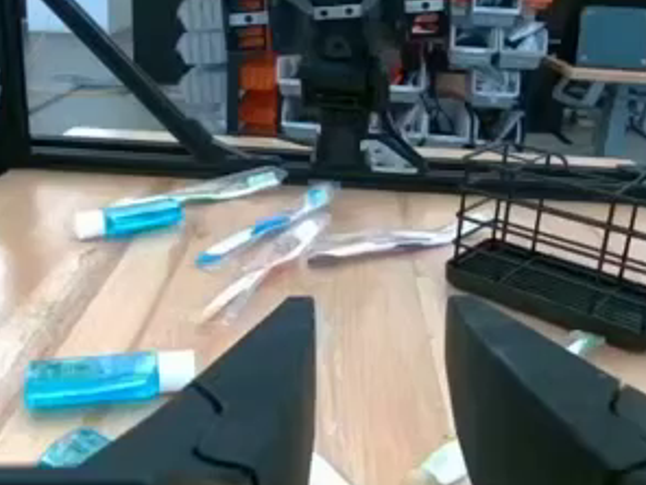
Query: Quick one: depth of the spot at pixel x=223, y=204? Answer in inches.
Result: 27.1 inches.
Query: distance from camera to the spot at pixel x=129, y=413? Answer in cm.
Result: I'd estimate 38.0 centimetres.
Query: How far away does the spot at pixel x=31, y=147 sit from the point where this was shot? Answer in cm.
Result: Depth: 76.0 centimetres.
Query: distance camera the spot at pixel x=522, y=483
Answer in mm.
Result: It's 78 millimetres away.
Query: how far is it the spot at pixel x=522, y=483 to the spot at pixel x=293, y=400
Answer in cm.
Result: Looks like 2.7 centimetres.
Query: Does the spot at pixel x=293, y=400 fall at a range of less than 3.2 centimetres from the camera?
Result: no
